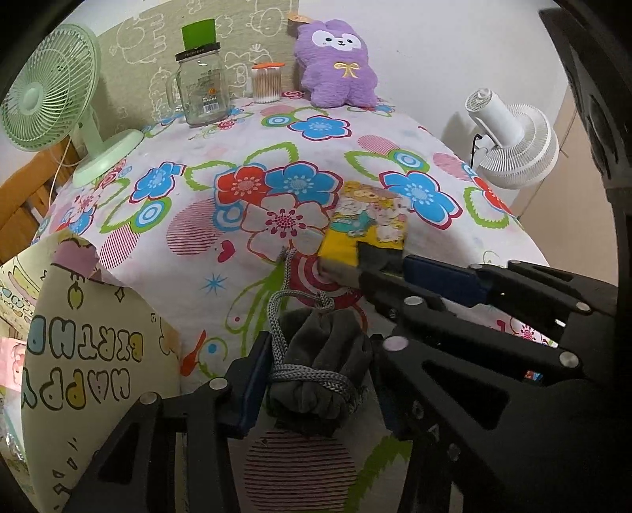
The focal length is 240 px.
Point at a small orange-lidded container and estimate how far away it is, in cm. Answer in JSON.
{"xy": [266, 73], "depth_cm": 30.2}
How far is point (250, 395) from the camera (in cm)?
7.3
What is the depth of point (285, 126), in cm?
28.4
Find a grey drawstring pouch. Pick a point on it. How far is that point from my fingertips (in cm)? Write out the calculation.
Where the fingertips would meet: at (317, 339), depth ≈ 13.1 cm
Grey drawstring pouch: at (321, 349), depth ≈ 10.1 cm
Ahead = object depth - fingertip depth = 10.1 - 13.1 = -3.0 cm
Right of the fingertips ≈ 0.2 cm
Down from the fingertips ≈ -0.3 cm
Total distance = √(ahead² + right² + down²) = √((-3.0)² + 0.2² + (-0.3)²) = 3.0 cm
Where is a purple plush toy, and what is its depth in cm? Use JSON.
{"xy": [339, 75], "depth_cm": 29.3}
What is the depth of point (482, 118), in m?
0.385
